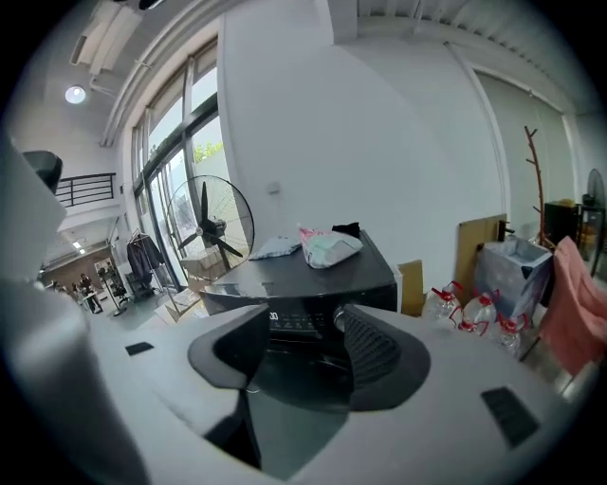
Based on this photo, what's the distance between pixel column 266, row 114 and the floor fan @ column 211, row 227 (inches)? Round it. Just the number.
43
Based on this photo, what's the distance between pixel column 296, row 290 and the dark washing machine @ column 312, row 273 (inches)? Round it. Just the number.
4
Based on this photo, what's the distance between pixel column 381, row 116 and pixel column 273, row 213 (inches)? Round it. Just the number.
47
Based on this photo, what's the distance between pixel column 213, row 261 and pixel column 297, row 224 (inches)? Round it. Just the number.
43
In this image, which is closer: the floor fan @ column 211, row 227 or the dark washing machine @ column 312, row 273?
dark washing machine
